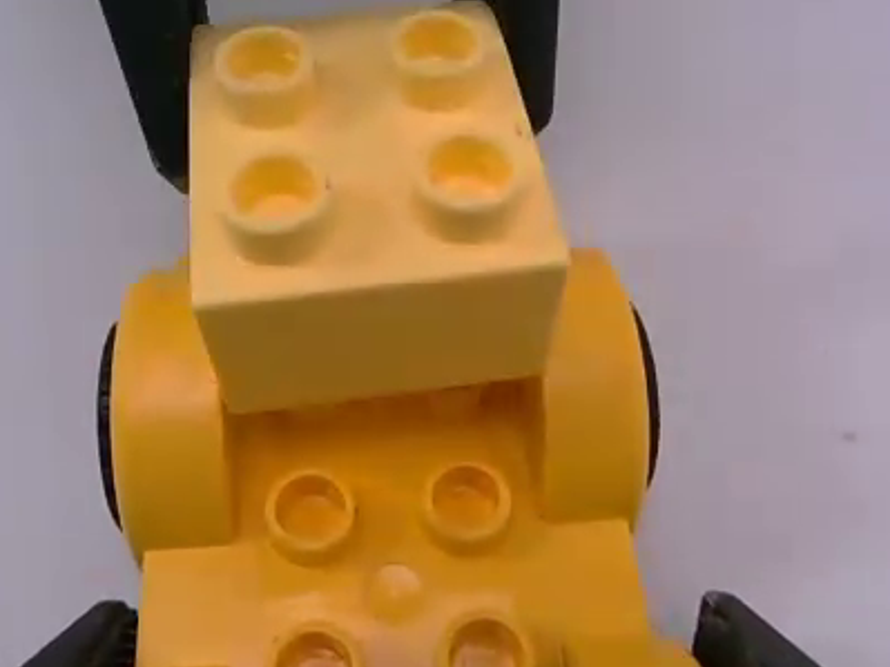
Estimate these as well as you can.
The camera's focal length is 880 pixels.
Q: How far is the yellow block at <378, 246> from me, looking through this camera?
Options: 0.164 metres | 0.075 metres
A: 0.075 metres
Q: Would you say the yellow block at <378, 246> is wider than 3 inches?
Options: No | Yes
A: No
